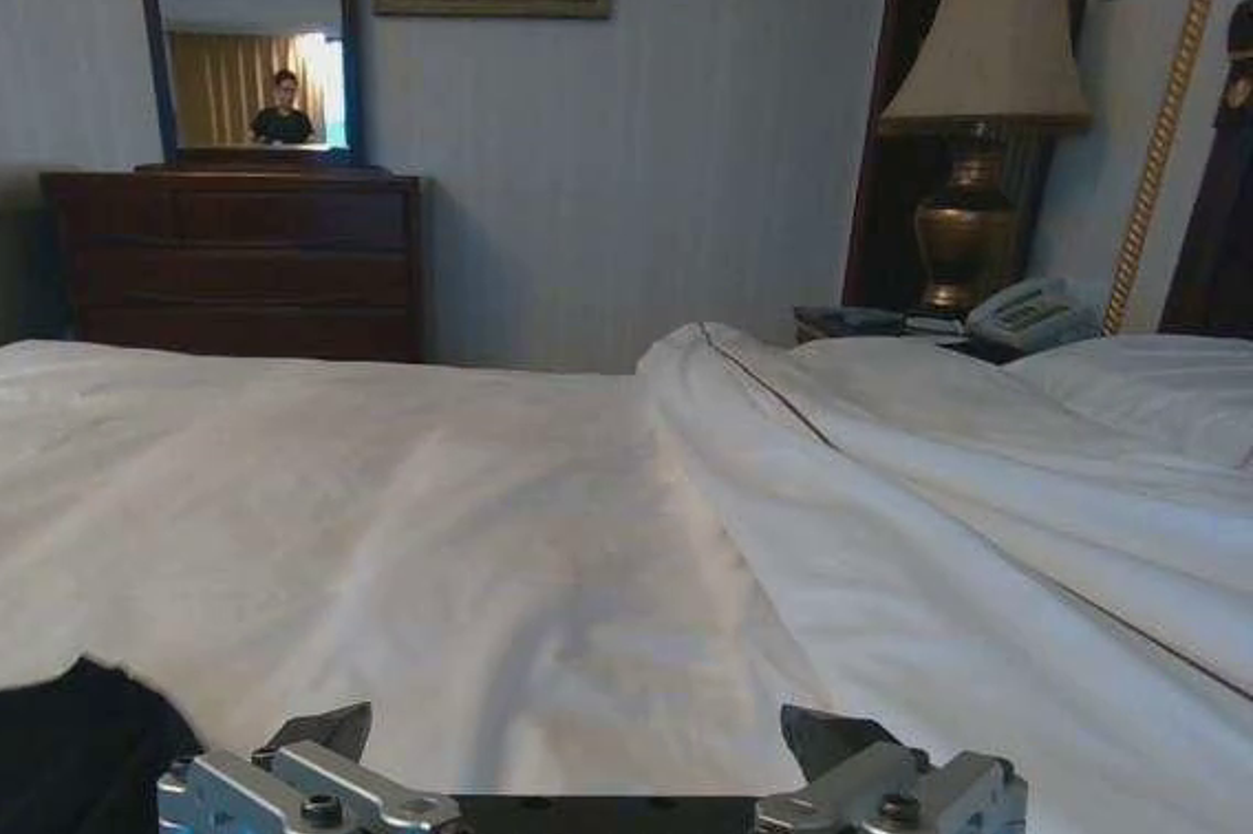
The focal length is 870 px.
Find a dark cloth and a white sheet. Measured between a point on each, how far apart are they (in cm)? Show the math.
Dark cloth: pixel (279, 129), depth ≈ 293.9 cm
White sheet: pixel (579, 581), depth ≈ 64.8 cm
Offset across the image ≈ 166.2 cm
Depth offset = 293.9 − 64.8 = 229.1 cm
Total distance = √(offset across the image² + depth offset²) = √(166.2² + 229.1²) = 283.0 cm
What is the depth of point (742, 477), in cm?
79.2
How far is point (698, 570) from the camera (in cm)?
71.9
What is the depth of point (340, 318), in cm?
275.3
